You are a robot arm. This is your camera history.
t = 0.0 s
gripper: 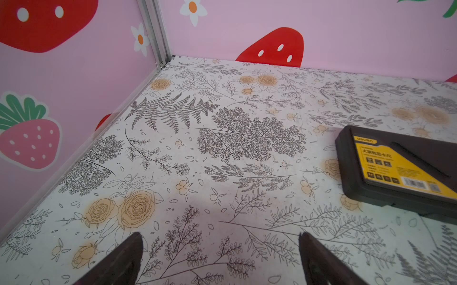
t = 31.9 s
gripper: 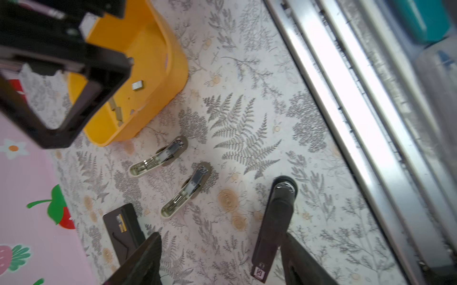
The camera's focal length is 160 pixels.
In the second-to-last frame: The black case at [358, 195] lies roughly 16.0cm from the fingertips.
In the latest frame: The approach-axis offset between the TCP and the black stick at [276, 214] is 7.7cm.
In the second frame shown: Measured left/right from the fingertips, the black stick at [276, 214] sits 6.8cm to the right.
